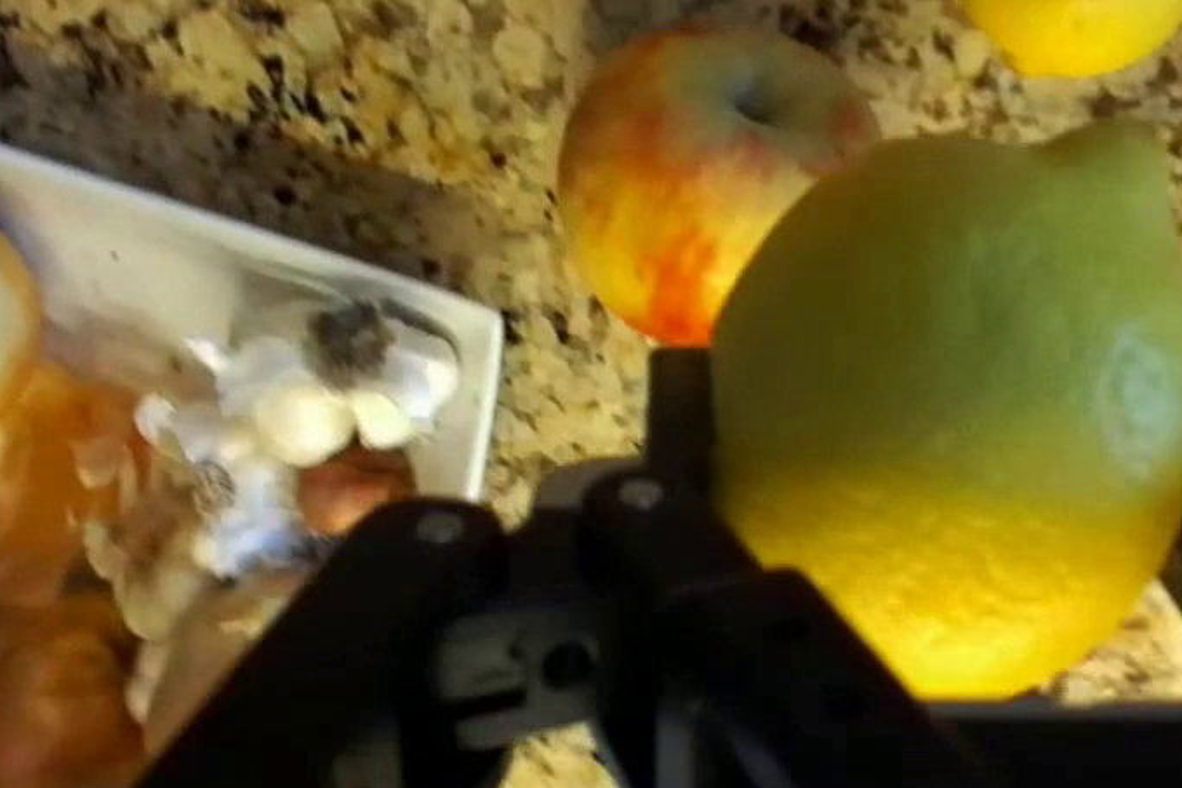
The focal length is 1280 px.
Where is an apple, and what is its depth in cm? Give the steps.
Pixel: (722, 113)
Edge pixels: (588, 282), (791, 40)
Span in the image = √((791 − 588)² + (282 − 40)²) = 316 px
Actual span ≈ 7.8 cm
Depth = focal length × actual span ÷ span in the image = 1280 × 7.8 ÷ 316 = 31.6 cm
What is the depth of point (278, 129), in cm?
39.7
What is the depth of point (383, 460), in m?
0.402
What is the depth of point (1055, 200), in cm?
13.8
